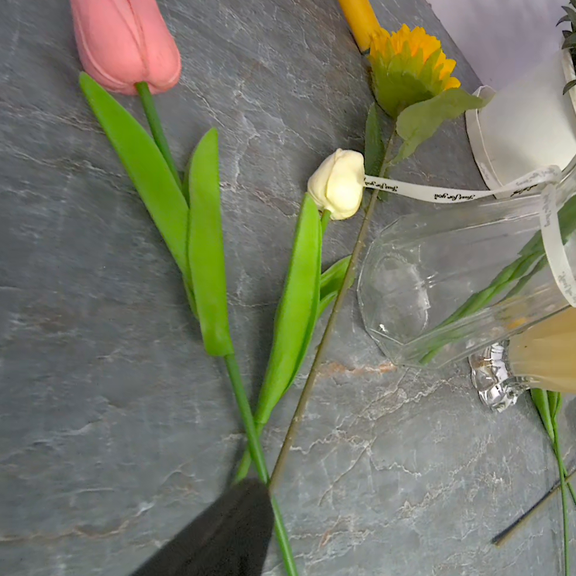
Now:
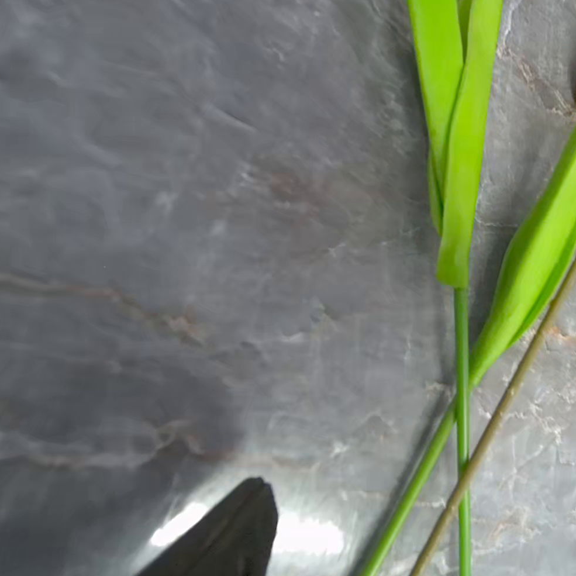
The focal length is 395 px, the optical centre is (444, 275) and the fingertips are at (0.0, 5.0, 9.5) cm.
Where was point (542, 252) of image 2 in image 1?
[292, 314]
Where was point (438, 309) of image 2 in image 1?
[220, 377]
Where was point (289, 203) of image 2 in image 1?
[61, 332]
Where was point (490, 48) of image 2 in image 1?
[213, 192]
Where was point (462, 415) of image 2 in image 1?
[255, 452]
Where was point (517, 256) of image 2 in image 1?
[277, 322]
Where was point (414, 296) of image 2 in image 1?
[194, 372]
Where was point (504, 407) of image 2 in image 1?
[291, 436]
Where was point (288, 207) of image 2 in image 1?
[60, 335]
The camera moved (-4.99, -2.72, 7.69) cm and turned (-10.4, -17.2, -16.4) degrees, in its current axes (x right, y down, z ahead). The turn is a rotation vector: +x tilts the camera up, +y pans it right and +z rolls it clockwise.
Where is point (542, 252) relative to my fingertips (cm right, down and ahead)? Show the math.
In image 1: (292, 314)
Lens distortion: small
Without the rotation = (292, 314) rotated by (10.4, 17.2, 16.4) degrees = (421, 217)
Disparity in x = 421 − 542 = -121 px
Pixels from centre = 421 − 444 = -23 px
Depth = (focal length × move right − pixels from centre × move ahead) ÷ disparity = (395 × (-4.99) − (-23) × 7.69) ÷ (-121) = (-1971.05 − (-176.87)) ÷ (-121) = -1794.18 ÷ (-121) = 14.8 cm
Right of the camera = (x − centre x) × depth ÷ focal length = (542 − 444) × 14.8 ÷ 395 = 3.7 cm
Down from the camera = (y − centre y) × depth ÷ focal length = (252 − 275) × 14.8 ÷ 395 = -0.9 cm
From the fingertips = (right, down, depth) − fingertips = (3.7, -0.9, 14.8) − (0.0, 5.0, 9.5) = (3.7, -5.9, 5.3) cm
If I closed now, would that point be between the fingertips? no
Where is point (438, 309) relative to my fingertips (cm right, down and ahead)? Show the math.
In image 1: (220, 377)
Lens distortion: small
Without the rotation = (220, 377) rotated by (10.4, 17.2, 16.4) degrees = (352, 254)
Disparity in x = 352 − 438 = -86 px
Pixels from centre = 352 − 444 = -92 px
Depth = (focal length × move right − pixels from centre × move ahead) ÷ disparity = (395 × (-4.99) − (-92) × 7.69) ÷ (-86) = (-1971.05 − (-707.48)) ÷ (-86) = -1263.57 ÷ (-86) = 14.7 cm
Right of the camera = (x − centre x) × depth ÷ focal length = (438 − 444) × 14.7 ÷ 395 = -0.2 cm
Down from the camera = (y − centre y) × depth ÷ focal length = (309 − 275) × 14.7 ÷ 395 = 1.3 cm
From the fingertips = (right, down, depth) − fingertips = (-0.2, 1.3, 14.7) − (0.0, 5.0, 9.5) = (-0.2, -3.7, 5.2) cm
If I closed now, would that point be between the fingertips? no
